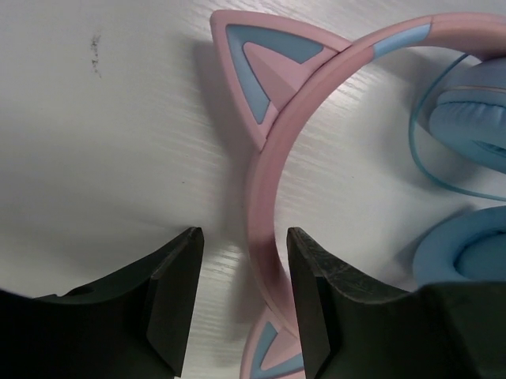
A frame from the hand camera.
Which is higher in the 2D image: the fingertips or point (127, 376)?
the fingertips
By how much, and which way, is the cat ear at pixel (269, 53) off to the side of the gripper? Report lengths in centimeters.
1.1 centimeters to the right
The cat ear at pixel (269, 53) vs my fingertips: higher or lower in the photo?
higher
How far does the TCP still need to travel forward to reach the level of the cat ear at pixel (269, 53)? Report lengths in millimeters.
about 27 millimeters
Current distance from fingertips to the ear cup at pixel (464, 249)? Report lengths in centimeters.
about 12.9 centimeters
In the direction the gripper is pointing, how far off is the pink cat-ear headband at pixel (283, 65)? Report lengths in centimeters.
about 2.5 centimeters
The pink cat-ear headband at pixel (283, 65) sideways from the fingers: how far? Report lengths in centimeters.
1.6 centimeters to the right
